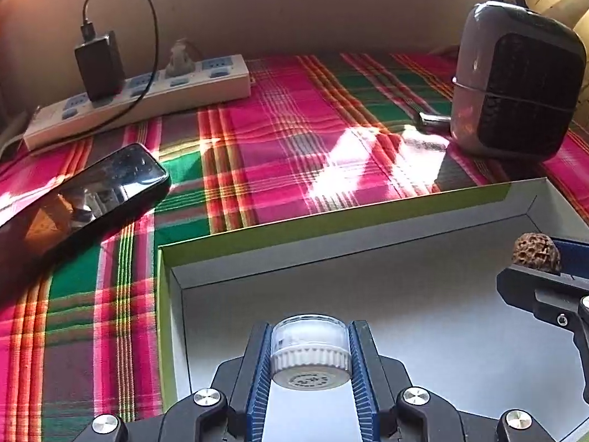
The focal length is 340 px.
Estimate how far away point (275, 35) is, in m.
0.405
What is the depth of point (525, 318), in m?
0.161
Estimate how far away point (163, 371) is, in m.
0.110
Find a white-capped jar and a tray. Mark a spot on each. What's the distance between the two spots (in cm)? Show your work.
White-capped jar: at (309, 350), depth ≈ 10.1 cm
Tray: at (168, 312), depth ≈ 13.7 cm
Gap across the image ≈ 6.1 cm
Depth gap = 13.7 - 10.1 = 3.6 cm
Straight-line distance = √(gap across the image² + depth gap²) = √(6.1² + 3.6²) = 7.1 cm
